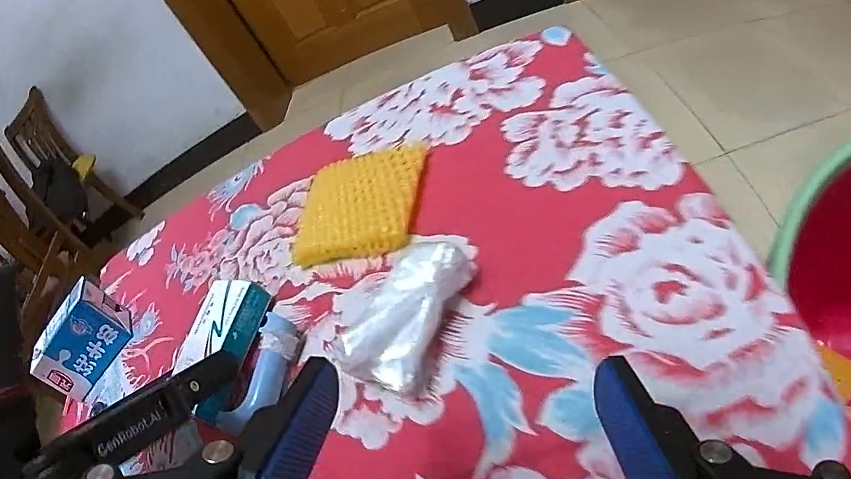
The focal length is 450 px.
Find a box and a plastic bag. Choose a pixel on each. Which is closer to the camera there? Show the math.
Box: pixel (89, 331), depth: about 28.0 cm
Plastic bag: pixel (383, 344), depth: about 18.4 cm
Depths: 18.4 < 28.0
Closer to the camera: plastic bag
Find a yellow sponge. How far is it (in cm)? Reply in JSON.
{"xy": [359, 206], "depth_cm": 25.9}
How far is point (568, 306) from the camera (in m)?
0.189
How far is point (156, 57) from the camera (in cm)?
135.2
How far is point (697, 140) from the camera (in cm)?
91.3
